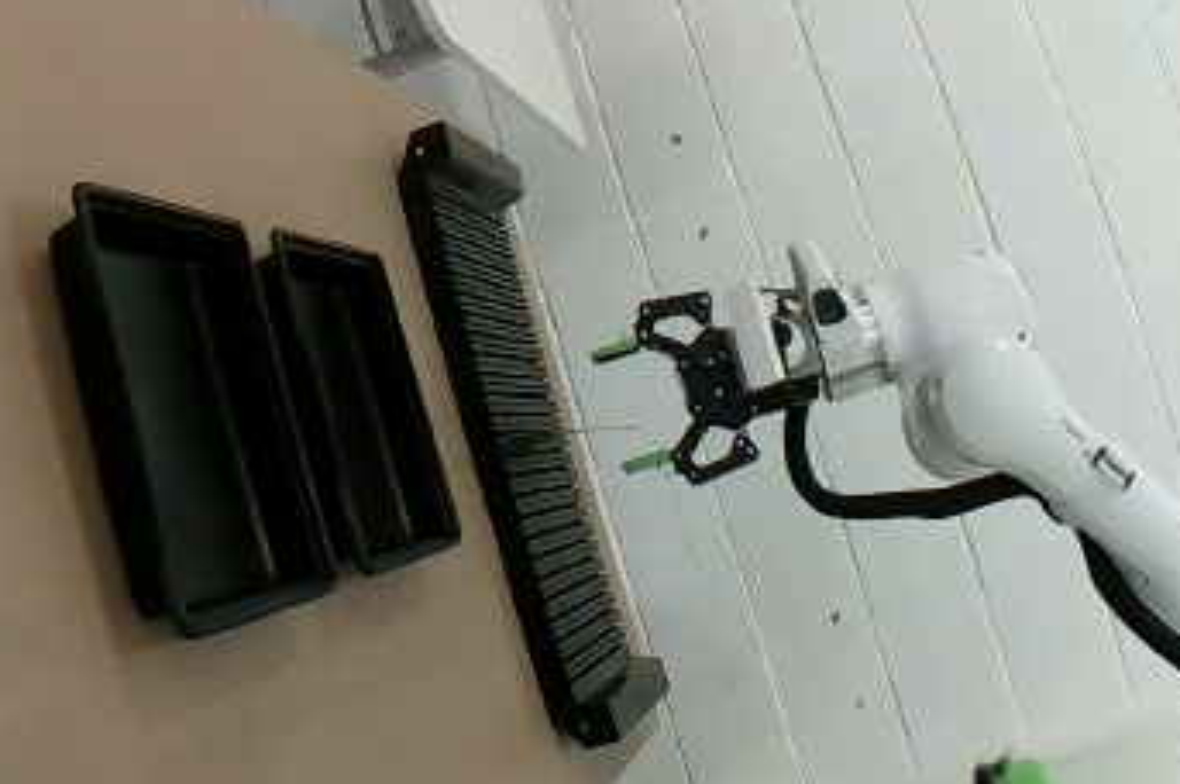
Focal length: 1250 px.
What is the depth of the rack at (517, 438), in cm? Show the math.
Physical span ≈ 47.8 cm
Opposite edges: (440, 125), (618, 739)
Span in pixels = sqrt((618 - 440)^2 + (739 - 125)^2) = 639 px
Distance from the camera = focal length * physical span / span in pixels = 1250 * 47.8 / 639 = 93.5 cm
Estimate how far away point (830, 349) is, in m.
0.907
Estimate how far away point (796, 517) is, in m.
2.076
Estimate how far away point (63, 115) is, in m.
0.507
